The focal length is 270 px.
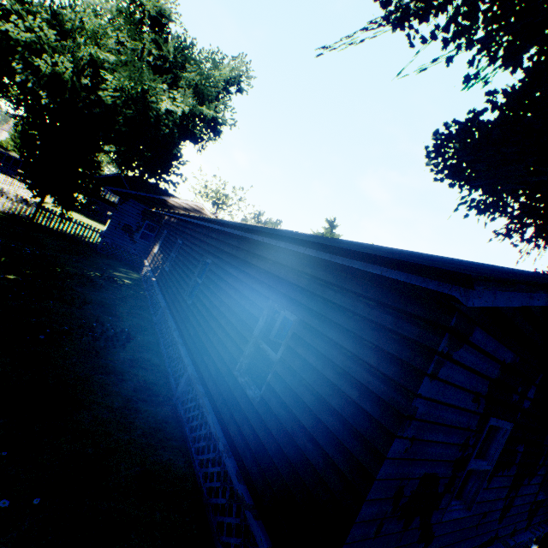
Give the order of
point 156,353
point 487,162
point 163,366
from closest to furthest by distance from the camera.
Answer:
point 163,366 → point 156,353 → point 487,162

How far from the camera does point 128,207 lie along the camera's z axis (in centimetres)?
2020

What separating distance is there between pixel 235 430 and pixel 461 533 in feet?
12.8

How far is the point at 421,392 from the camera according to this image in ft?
9.02

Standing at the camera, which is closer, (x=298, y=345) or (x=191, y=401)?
(x=298, y=345)

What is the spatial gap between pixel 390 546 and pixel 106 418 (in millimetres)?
5223

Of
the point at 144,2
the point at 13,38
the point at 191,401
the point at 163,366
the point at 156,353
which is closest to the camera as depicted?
the point at 191,401

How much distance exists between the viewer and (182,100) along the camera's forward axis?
3073 centimetres

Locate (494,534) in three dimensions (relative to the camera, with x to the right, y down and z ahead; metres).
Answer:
(4.32, 5.10, 5.36)

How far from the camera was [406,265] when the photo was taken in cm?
187

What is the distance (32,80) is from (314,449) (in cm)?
3997

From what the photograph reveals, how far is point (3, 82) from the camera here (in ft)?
98.2

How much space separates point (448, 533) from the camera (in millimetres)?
4066

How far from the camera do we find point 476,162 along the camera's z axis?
17.8 meters

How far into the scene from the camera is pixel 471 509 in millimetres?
4297

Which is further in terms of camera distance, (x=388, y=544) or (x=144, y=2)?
(x=144, y=2)

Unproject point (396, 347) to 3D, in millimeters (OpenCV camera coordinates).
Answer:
(1366, 814, 3047)

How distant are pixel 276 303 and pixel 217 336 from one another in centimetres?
213

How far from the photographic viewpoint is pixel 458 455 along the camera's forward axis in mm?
3576

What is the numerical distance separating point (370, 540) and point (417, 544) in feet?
4.16

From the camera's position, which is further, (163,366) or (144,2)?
(144,2)

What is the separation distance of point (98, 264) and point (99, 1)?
119 ft

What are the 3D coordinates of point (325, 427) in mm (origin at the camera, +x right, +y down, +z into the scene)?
(633, 1878, 3348)
